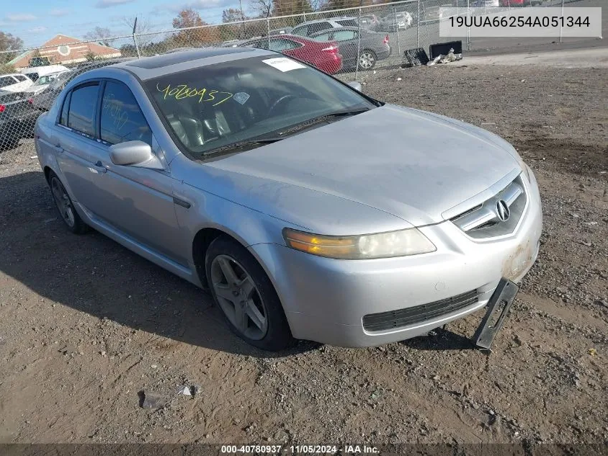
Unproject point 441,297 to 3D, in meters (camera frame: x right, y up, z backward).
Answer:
(0.68, -0.34, -2.67)

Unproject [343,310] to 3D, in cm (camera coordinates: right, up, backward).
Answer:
(19, -41, -266)

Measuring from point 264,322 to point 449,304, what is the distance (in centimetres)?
106

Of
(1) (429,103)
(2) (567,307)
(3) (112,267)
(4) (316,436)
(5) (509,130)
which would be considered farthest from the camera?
(1) (429,103)

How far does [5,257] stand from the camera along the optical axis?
5381mm

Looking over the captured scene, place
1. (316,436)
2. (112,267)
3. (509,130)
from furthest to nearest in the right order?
(509,130)
(112,267)
(316,436)

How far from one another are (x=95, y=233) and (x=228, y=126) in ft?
8.86

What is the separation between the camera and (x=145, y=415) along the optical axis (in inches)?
115

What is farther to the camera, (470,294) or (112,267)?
(112,267)

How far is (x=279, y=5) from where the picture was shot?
2512 cm

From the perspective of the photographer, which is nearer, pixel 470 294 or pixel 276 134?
pixel 470 294

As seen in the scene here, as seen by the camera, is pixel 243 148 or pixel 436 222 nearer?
pixel 436 222

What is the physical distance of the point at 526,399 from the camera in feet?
8.65

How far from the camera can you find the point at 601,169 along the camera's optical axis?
5.51 metres

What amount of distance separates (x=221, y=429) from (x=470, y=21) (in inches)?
782

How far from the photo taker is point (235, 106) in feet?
12.6

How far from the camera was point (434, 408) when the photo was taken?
105 inches

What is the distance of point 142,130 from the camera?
3.78 m

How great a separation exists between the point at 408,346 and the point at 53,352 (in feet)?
7.75

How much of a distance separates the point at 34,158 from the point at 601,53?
1307cm

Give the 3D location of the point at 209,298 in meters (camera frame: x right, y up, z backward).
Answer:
(-0.70, -0.52, -4.02)

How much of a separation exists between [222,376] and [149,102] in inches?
76.6

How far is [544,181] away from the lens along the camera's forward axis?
541cm
